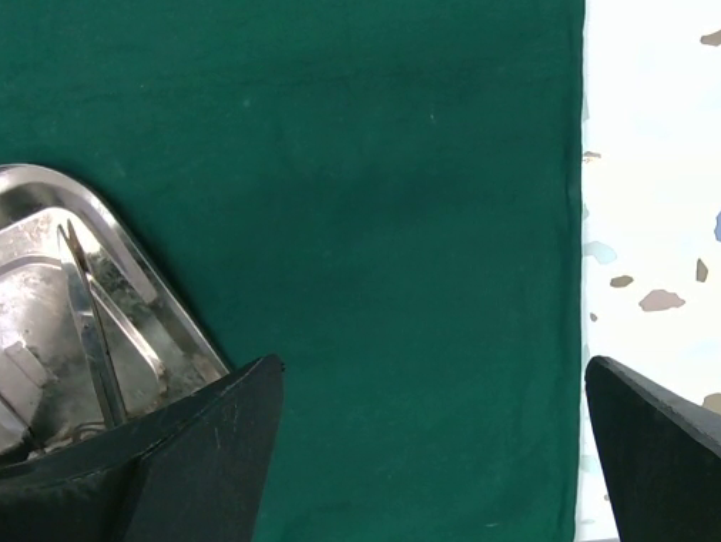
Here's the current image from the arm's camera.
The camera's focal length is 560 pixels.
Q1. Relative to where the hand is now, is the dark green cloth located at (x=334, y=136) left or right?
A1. Left.

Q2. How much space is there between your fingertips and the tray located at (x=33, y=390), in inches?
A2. About 9.5 inches.

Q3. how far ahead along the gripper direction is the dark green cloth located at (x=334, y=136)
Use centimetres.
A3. About 11.4 centimetres.

